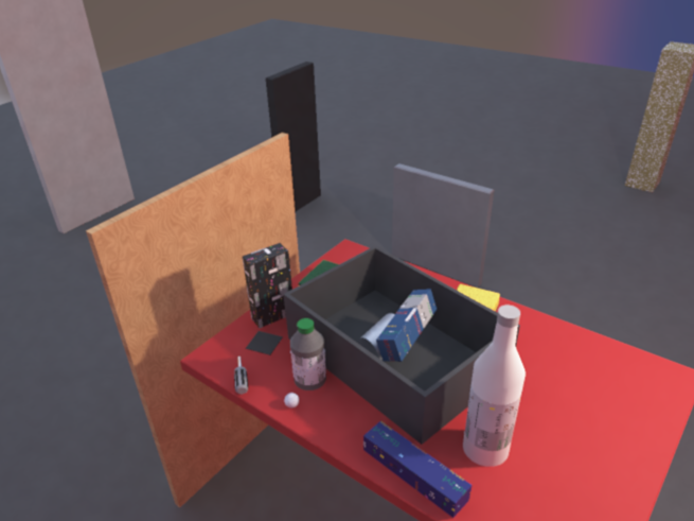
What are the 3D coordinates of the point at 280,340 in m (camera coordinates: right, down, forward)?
(-0.143, 0.170, 1.259)

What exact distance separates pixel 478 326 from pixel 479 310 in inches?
1.53

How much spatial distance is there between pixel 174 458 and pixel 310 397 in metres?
0.684

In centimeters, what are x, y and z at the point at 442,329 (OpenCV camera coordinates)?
(20.2, 14.7, 126.6)

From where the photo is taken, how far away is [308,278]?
1380 mm

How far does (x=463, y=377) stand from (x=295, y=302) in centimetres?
35.7

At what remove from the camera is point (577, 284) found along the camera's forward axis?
253.0cm

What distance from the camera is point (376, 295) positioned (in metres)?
1.379

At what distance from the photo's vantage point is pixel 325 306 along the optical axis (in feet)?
4.245

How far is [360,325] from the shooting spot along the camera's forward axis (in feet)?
4.241

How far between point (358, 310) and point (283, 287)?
18.2cm

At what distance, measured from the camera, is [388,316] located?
3.924ft

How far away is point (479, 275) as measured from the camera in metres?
2.488

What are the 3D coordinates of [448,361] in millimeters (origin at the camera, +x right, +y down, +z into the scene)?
(204, 202, 1195)

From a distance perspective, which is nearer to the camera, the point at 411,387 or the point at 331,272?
the point at 411,387

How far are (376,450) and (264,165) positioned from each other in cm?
81.4

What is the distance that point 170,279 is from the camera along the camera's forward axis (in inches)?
54.15

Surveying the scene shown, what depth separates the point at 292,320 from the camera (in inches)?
47.83

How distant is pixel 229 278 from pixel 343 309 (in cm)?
37.1
